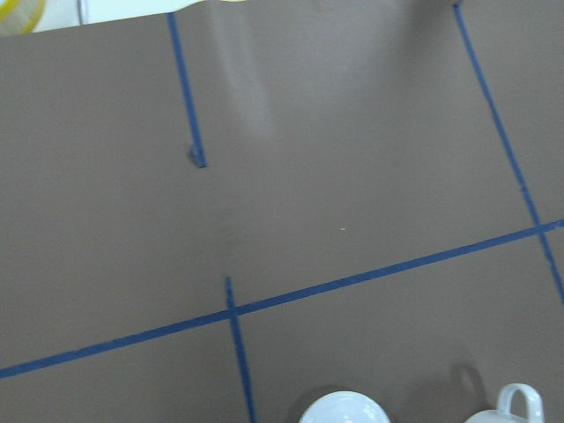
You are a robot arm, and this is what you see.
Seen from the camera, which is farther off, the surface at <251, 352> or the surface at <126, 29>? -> The surface at <126, 29>
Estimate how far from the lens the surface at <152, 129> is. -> 49.8cm
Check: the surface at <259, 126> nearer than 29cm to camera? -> No
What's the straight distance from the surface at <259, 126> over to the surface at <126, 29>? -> 21.5cm
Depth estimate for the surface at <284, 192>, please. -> 49.5cm
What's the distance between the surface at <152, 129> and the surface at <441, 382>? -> 44.7cm
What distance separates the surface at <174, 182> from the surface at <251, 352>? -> 21.4cm
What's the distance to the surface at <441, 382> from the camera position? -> 46.2cm
